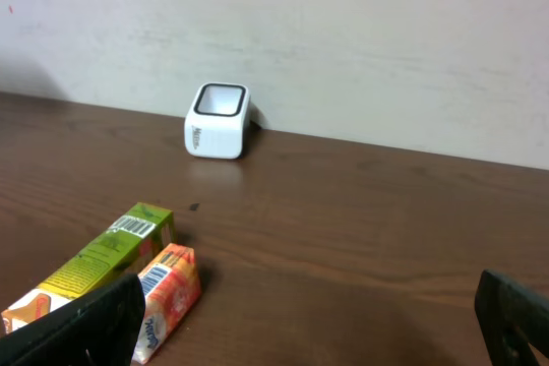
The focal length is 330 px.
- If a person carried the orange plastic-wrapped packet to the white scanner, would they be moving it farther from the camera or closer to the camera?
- Farther
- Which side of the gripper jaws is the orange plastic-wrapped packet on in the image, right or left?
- Left
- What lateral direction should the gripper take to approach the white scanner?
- Left
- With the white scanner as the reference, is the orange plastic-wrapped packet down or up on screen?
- Down
